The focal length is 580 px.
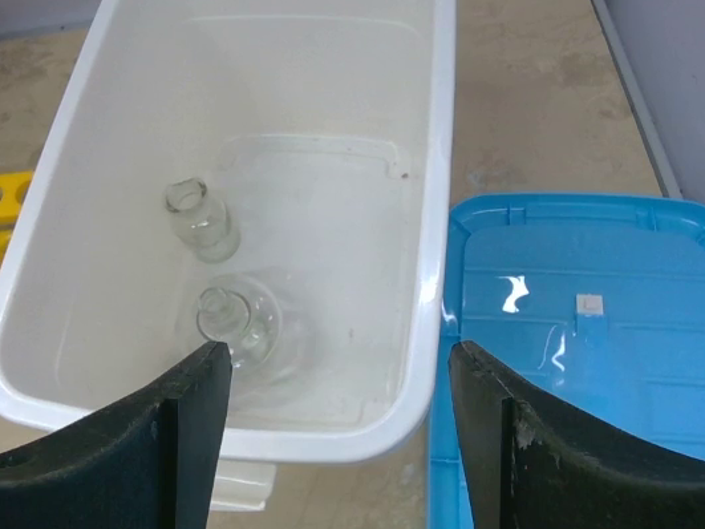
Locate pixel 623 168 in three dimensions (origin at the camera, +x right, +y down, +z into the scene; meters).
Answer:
(0.236, -0.084, 0.505)

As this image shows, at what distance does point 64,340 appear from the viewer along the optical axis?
1.089 feet

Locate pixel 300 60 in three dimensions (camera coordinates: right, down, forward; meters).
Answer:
(-0.041, -0.162, 0.463)

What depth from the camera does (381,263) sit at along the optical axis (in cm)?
47.8

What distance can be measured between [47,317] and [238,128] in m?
0.275

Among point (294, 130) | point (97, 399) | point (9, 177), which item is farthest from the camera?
point (294, 130)

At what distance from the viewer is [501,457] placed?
10.0cm

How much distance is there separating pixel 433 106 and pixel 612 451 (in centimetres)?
27.2

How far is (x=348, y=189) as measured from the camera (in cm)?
51.1

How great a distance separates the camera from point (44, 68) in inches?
23.88

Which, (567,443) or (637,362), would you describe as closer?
(567,443)

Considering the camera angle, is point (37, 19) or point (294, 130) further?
point (37, 19)

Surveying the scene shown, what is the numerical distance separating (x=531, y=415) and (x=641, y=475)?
2.9 cm

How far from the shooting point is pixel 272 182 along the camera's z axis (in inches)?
20.47

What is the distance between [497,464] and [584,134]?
0.483 meters

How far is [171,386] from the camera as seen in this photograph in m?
0.108

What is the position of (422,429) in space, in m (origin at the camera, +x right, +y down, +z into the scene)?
(0.052, 0.123, 0.423)

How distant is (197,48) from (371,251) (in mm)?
210

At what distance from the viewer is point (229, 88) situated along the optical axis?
1.611 feet

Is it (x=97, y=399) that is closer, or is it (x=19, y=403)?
(x=19, y=403)

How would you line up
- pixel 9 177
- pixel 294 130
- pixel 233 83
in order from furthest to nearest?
pixel 294 130, pixel 233 83, pixel 9 177

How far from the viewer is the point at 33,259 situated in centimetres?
31.0

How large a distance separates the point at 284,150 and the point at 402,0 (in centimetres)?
18.2
